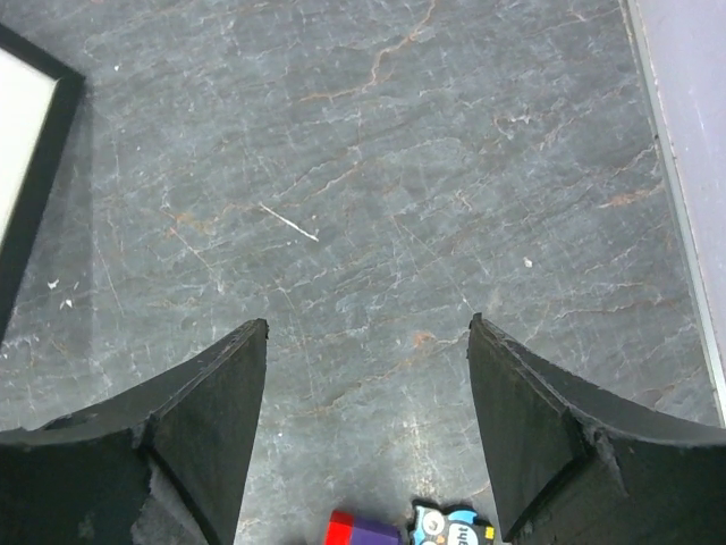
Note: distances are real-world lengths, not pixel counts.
Q1. need distance point (x=455, y=329) to point (x=446, y=429)
A1. 8.9 cm

Q2. Of point (x=279, y=474) and point (x=245, y=459), which lies nearer to the camera?
A2. point (x=245, y=459)

Q3. What depth would a depth sensor at the camera report for point (x=447, y=509)?
A3. 41.9 cm

